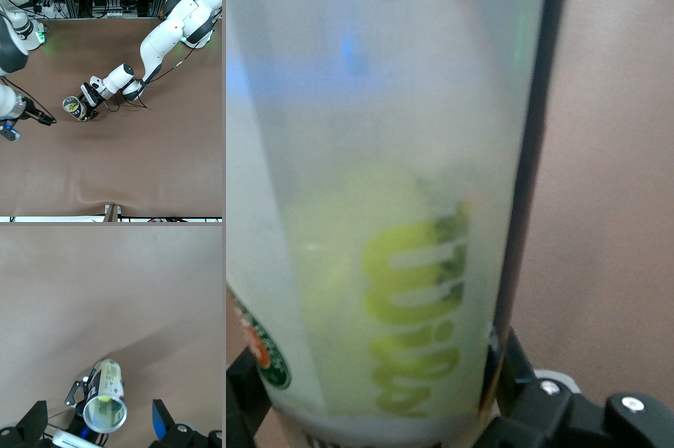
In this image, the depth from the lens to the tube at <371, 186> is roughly 6.9 cm.
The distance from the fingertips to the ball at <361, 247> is 10.5 cm.
